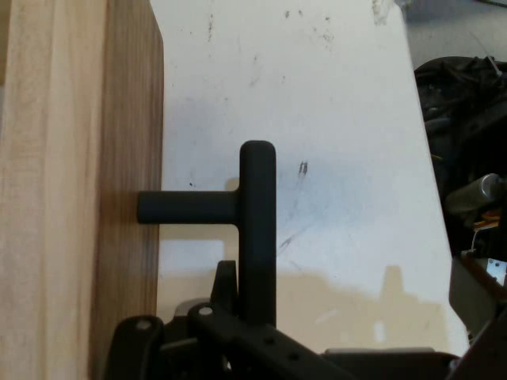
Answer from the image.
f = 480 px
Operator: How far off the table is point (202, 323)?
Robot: Its height is 13.6 centimetres.
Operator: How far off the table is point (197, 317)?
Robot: Its height is 13.3 centimetres.
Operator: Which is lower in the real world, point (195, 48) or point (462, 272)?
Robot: It's point (195, 48).
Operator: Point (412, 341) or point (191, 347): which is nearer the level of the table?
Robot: Point (412, 341) is lower.
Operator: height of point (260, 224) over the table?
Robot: It's 8.9 centimetres up.
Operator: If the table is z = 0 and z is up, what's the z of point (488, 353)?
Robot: Its height is 15.5 centimetres.
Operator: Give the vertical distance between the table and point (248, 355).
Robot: Its height is 15.0 centimetres.
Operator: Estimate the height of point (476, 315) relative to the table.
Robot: Its height is 10.8 centimetres.
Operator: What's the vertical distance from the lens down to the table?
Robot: The camera is at 26.2 centimetres.
